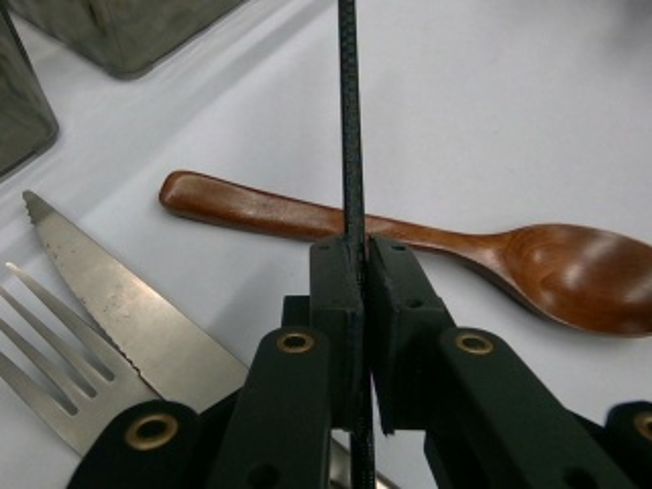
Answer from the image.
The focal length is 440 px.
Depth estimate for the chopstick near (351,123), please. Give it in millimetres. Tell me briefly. Roughly 109 mm.
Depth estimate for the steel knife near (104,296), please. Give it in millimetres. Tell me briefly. Roughly 131 mm.
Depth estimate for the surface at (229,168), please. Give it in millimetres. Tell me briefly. Roughly 166 mm.
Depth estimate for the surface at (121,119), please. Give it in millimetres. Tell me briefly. Roughly 169 mm.
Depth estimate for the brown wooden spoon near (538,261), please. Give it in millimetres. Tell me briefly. Roughly 154 mm.
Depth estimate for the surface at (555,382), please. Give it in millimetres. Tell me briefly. Roughly 146 mm.
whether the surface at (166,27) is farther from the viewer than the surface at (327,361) yes
